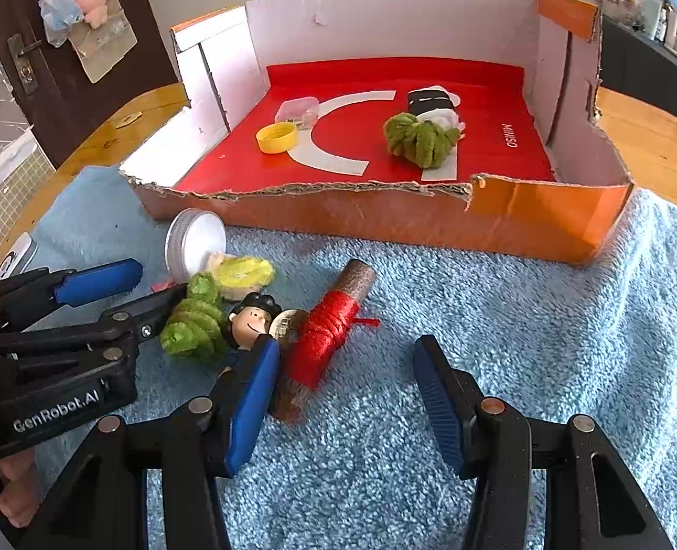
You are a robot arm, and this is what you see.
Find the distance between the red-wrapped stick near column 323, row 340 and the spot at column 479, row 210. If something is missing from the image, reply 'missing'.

7.4 cm

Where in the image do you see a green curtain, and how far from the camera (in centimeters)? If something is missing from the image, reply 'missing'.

missing

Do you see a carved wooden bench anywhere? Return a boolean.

false

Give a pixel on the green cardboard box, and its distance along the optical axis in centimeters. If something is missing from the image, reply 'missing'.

missing

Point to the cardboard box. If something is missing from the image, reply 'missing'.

column 530, row 225

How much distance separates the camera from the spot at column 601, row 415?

8.7 cm

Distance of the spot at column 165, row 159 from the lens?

20.1 cm

